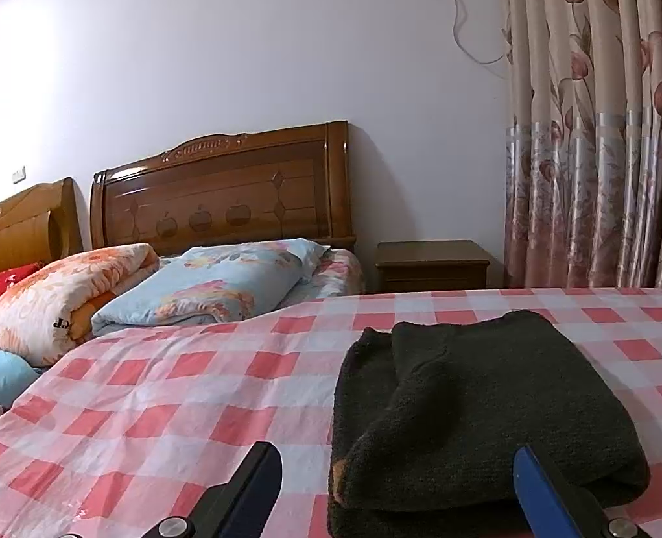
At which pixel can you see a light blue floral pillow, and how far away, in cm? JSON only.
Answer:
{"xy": [224, 291], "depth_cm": 99.4}

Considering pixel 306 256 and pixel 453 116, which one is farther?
pixel 453 116

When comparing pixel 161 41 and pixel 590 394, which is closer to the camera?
pixel 590 394

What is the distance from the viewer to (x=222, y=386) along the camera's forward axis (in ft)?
1.376

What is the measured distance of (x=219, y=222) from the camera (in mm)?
1910

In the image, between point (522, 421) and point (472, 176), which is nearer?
point (522, 421)

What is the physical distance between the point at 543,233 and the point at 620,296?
87.3 centimetres

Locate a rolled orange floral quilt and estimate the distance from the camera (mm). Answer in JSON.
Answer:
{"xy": [62, 301], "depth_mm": 994}

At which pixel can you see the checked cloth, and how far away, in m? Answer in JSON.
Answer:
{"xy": [159, 405], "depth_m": 0.399}

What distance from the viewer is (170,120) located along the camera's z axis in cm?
193.0

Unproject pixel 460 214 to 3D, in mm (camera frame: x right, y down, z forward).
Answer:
(612, -276, 1854)

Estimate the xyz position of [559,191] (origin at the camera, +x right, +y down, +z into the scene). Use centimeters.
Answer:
(75.4, -29.2, 118.3)

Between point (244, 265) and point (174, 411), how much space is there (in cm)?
83.9

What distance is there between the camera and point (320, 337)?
0.512 m

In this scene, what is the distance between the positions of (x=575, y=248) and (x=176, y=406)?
114.6 cm

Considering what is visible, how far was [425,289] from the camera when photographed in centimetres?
161.6

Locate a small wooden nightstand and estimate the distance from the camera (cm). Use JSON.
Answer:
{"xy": [432, 265], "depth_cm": 159.4}

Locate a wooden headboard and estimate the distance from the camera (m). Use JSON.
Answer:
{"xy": [224, 191], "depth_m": 1.892}

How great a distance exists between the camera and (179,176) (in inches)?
75.48

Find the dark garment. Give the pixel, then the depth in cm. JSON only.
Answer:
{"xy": [477, 411], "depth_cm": 23.3}

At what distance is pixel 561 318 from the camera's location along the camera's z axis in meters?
0.484

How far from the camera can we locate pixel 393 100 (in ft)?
5.810
